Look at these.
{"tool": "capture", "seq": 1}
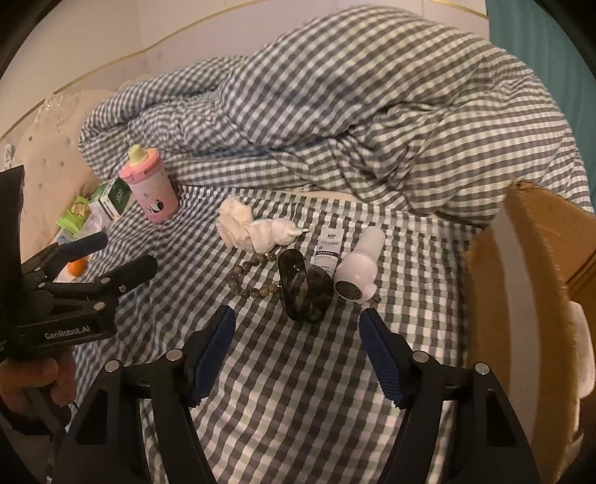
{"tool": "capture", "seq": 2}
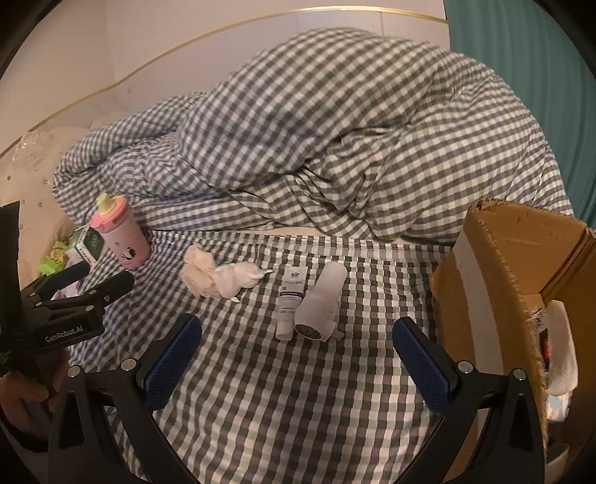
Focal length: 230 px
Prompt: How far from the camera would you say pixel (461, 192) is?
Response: About 24.1 cm.

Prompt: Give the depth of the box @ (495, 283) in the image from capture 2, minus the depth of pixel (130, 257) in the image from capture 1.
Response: -21.8 cm.

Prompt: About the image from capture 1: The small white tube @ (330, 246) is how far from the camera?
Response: About 30.1 cm.

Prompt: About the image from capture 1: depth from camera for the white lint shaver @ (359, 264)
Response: About 23.7 cm.

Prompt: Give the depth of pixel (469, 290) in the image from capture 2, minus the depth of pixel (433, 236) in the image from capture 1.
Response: -14.4 cm.

